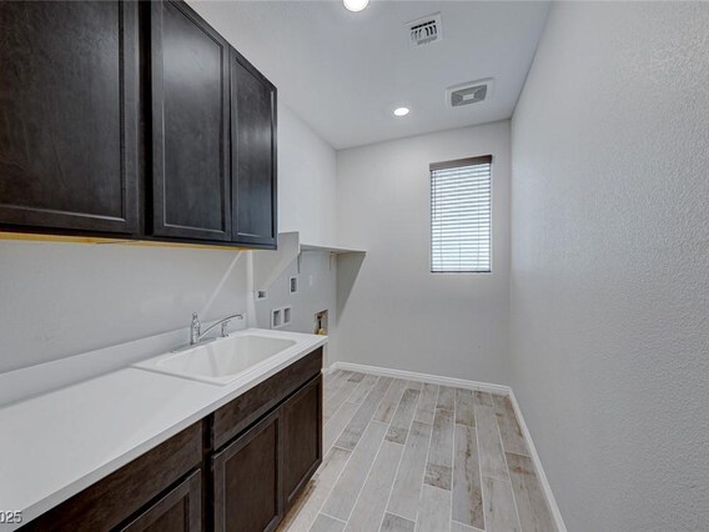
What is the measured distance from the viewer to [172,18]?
115 centimetres

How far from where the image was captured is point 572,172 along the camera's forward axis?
4.33 feet

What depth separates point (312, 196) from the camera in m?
2.92

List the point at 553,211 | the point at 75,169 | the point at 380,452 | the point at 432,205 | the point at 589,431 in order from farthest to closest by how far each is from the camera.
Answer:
the point at 432,205 > the point at 380,452 > the point at 553,211 > the point at 589,431 > the point at 75,169

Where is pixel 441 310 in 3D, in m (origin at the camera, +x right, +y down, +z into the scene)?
(0.90, 0.46, 3.04)

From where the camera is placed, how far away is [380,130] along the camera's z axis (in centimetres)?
293

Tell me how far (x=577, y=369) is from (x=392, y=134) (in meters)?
2.60

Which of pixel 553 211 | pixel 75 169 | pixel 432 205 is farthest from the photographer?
pixel 432 205

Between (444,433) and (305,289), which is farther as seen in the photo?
(305,289)

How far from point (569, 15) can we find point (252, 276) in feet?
7.20

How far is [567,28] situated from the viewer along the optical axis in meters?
1.35

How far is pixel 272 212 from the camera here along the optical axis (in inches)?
70.3

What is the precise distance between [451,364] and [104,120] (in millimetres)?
3135

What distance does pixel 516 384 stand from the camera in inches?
98.6

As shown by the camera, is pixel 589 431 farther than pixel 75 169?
Yes

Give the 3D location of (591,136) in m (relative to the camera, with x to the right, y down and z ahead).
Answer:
(0.91, -0.49, 1.13)

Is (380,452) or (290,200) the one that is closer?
(380,452)

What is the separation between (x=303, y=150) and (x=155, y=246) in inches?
69.6

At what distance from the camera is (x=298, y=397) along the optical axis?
1476 mm

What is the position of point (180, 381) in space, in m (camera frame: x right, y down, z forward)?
(-0.66, 0.44, 1.09)

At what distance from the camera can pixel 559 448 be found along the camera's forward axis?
56.7 inches

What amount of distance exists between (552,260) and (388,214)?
1864 mm

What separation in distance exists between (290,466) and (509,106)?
3.08 m
